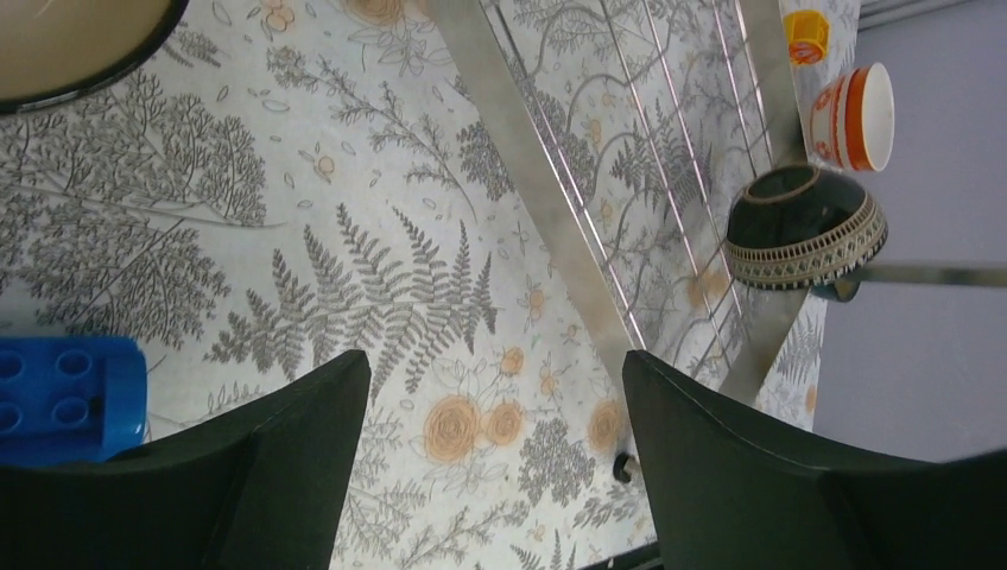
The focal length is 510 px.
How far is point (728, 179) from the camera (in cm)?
50.1
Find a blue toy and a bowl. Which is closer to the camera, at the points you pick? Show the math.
Blue toy: at (71, 379), depth ≈ 16.3 cm
Bowl: at (805, 222), depth ≈ 35.4 cm
Compare the depths: 16.3 < 35.4
Closer: blue toy
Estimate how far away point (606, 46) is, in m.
0.37
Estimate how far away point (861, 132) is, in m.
0.54
